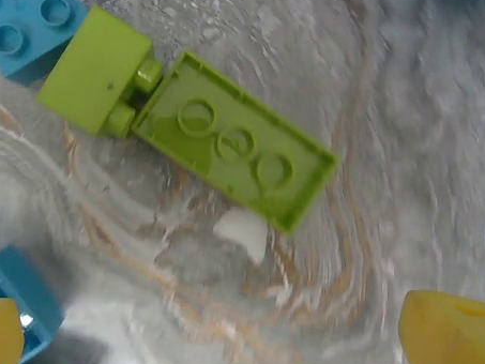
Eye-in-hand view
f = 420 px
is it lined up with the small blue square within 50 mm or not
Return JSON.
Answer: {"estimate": false}
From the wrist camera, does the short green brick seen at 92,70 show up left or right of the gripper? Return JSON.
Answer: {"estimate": "left"}
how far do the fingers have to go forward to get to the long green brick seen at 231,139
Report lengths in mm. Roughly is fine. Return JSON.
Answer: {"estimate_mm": 59}
